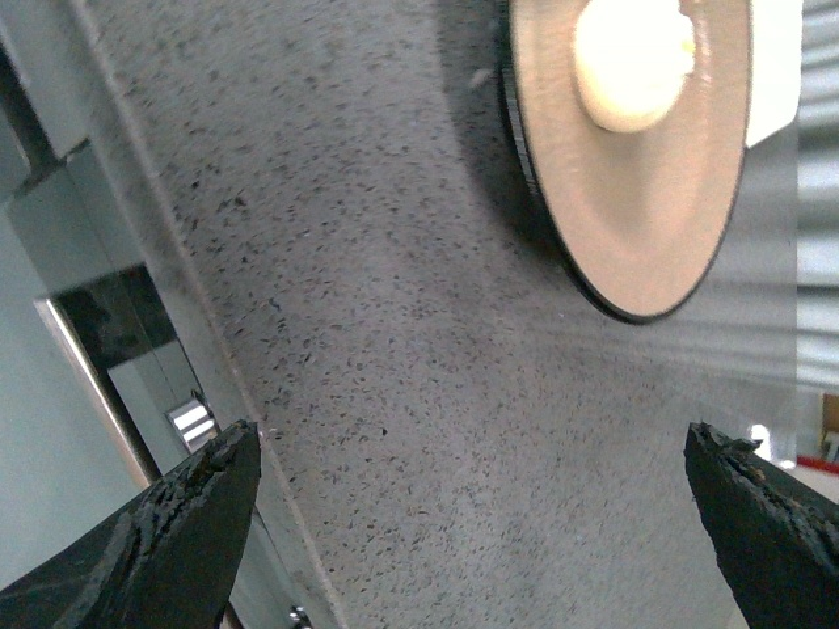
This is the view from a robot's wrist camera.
Along the gripper's pointing direction, the beige plate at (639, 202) lies ahead of the fingertips by 17.6 centimeters.
For the fingers to line up with the beige plate, the hand should shift 10.0 centimeters right.
